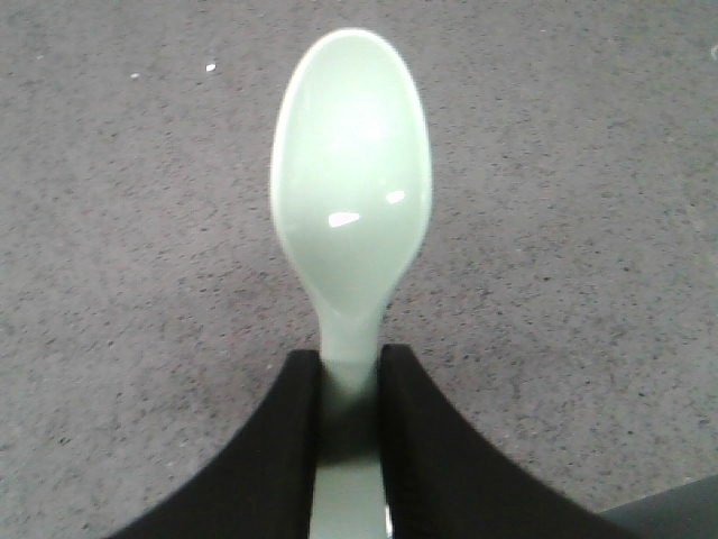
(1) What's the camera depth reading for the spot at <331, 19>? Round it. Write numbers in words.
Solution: Eighteen inches
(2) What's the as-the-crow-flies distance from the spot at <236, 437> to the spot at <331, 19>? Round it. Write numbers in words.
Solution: Seventeen inches
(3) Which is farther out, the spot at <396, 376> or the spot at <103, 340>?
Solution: The spot at <103, 340>
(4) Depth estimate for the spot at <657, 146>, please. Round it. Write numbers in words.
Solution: Seventeen inches
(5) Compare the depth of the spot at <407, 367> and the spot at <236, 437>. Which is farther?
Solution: The spot at <407, 367>
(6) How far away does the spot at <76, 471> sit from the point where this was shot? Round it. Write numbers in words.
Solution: Thirteen inches
